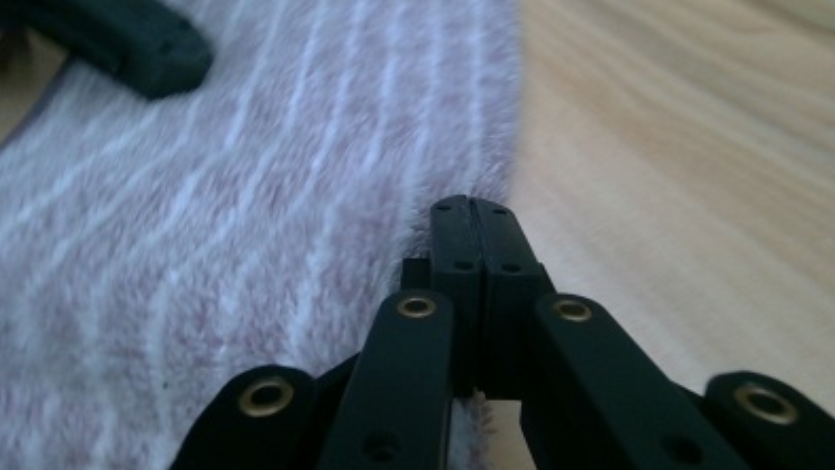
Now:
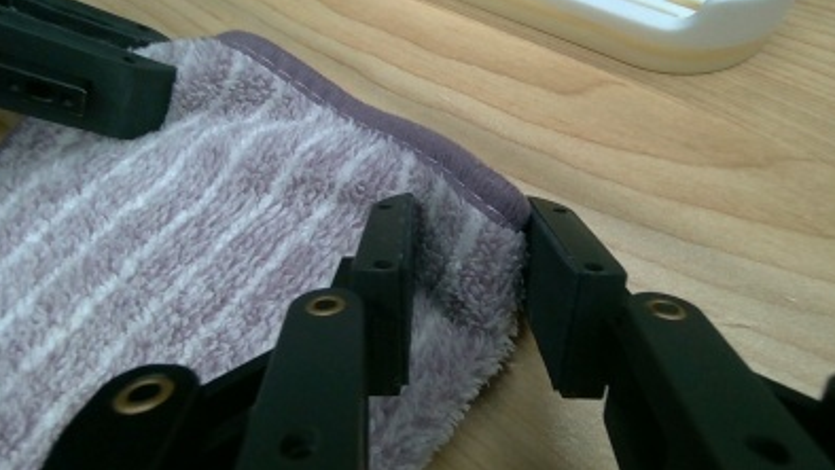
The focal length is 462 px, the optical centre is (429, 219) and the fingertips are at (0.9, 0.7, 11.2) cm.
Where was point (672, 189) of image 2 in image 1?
[820, 114]
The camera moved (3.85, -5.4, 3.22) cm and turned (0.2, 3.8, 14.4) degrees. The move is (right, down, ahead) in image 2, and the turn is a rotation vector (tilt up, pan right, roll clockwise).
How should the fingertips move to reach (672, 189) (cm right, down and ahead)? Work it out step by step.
Same point in image 1: (820, 114)
Lens distortion: small
Without the rotation = (820, 114) rotated by (-0.2, -3.8, -14.4) degrees = (735, 35)
Disparity in y = 35 - 189 = -154 px
Pixels from centre = 35 - 219 = -184 px
Depth = (focal length * move down - pixels from centre * move ahead) / disparity = (462 * (-5.4) - (-184) * 3.22) / (-154) = (-2494.8 - (-592.48)) / (-154) = -1902.32 / (-154) = 12.4 cm
Right of the camera = (x - centre x) * depth / focal length = (672 - 429) * 12.4 / 462 = 6.5 cm
Down from the camera = (y - centre y) * depth / focal length = (189 - 219) * 12.4 / 462 = -0.8 cm
Offset = (right, down, depth) - fingertips = (6.5, -0.8, 12.4) - (0.9, 0.7, 11.2) = (5.6, -1.5, 1.2) cm
Between the fingers? no
